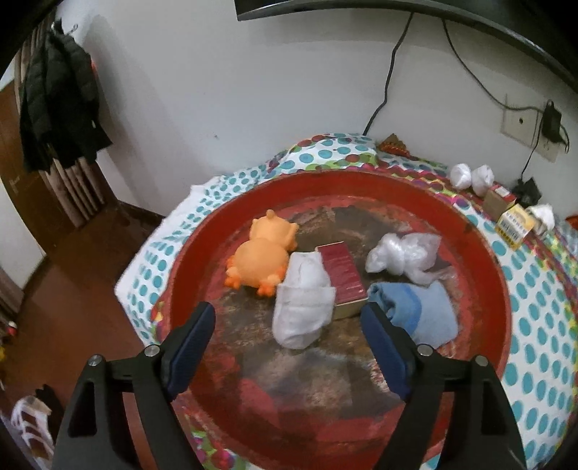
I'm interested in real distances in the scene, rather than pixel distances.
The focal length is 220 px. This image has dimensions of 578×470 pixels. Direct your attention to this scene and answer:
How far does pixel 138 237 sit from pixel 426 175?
5.584 ft

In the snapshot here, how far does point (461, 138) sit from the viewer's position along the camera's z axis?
305mm

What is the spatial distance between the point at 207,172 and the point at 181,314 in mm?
709

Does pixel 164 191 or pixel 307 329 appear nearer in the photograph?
pixel 307 329

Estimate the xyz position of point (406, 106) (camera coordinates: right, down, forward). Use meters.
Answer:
(0.234, -0.274, 0.329)

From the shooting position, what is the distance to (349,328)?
175 millimetres

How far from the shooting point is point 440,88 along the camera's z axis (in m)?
0.26

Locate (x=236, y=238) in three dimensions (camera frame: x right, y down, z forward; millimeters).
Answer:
(-63, -8, 267)

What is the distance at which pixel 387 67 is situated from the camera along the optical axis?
288 millimetres

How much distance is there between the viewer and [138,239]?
134.7 cm

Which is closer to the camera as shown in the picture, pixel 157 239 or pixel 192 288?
pixel 192 288

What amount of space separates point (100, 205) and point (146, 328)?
95.05 inches

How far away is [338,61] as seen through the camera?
1.061 feet

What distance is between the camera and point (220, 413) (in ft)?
0.39

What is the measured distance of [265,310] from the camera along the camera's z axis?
19.7 centimetres

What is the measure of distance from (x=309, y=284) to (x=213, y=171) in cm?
71.9

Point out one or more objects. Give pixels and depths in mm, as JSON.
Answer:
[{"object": "dark red box", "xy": [343, 278], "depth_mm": 176}, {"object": "folded blue cloth", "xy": [423, 311], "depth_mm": 130}, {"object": "rolled white sock", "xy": [302, 300], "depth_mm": 147}, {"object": "orange toy", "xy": [262, 253], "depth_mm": 189}]

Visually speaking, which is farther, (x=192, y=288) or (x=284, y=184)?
(x=284, y=184)
